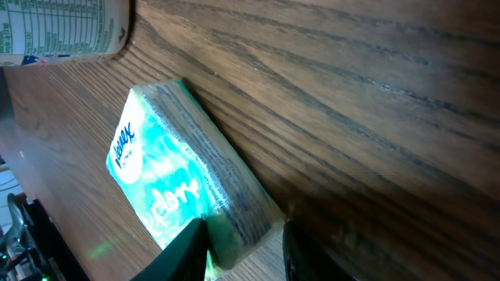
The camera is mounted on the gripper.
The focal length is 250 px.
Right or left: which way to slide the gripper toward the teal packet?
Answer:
With the gripper as reference, the teal packet sits to the left.
